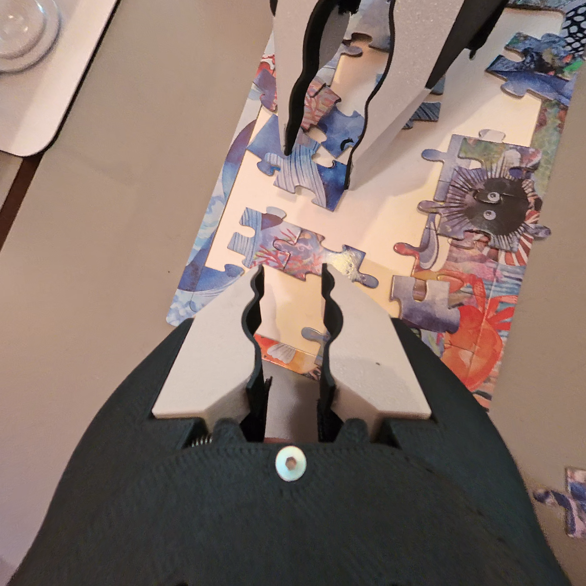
foreground pick, point (20, 274) vs point (258, 319): Point (258, 319).
depth of point (266, 320): 17.2 centimetres.
point (20, 274)–point (266, 320) distance: 21.9 centimetres.
point (482, 102) camera range: 16.8 centimetres.
